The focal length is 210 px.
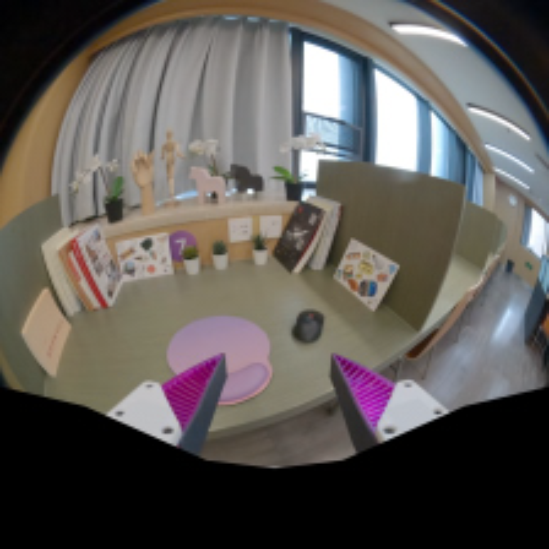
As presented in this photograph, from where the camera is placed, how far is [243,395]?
0.33 meters

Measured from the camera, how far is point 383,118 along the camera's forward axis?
4.404 feet

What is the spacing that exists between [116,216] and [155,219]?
181 millimetres

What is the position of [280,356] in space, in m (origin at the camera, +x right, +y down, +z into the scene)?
(0.012, 0.175, 0.430)

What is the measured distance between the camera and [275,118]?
96.9 cm

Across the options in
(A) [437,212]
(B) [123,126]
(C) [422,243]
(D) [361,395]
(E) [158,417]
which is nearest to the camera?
(E) [158,417]

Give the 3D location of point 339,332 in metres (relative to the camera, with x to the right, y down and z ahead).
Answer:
(0.158, 0.143, 0.496)

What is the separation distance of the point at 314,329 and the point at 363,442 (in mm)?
403

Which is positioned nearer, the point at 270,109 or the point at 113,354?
the point at 113,354

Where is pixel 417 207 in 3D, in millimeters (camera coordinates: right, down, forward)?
(352, -164, 423)

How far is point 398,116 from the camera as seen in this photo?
1.38 meters

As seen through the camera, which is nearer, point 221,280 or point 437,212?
point 437,212

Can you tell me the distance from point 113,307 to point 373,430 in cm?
71.7

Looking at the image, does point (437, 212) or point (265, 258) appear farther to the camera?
point (265, 258)

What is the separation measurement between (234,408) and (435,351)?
169.9 centimetres

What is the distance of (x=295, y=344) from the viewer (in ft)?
1.51

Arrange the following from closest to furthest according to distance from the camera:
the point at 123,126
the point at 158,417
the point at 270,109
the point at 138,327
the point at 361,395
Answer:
the point at 158,417 < the point at 361,395 < the point at 138,327 < the point at 123,126 < the point at 270,109

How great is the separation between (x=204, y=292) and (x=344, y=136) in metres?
1.51

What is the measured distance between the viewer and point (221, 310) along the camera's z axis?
562 millimetres

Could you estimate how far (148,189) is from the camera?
633 mm

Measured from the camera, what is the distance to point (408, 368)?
1166mm

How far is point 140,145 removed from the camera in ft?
2.37

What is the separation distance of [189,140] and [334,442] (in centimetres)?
170.6
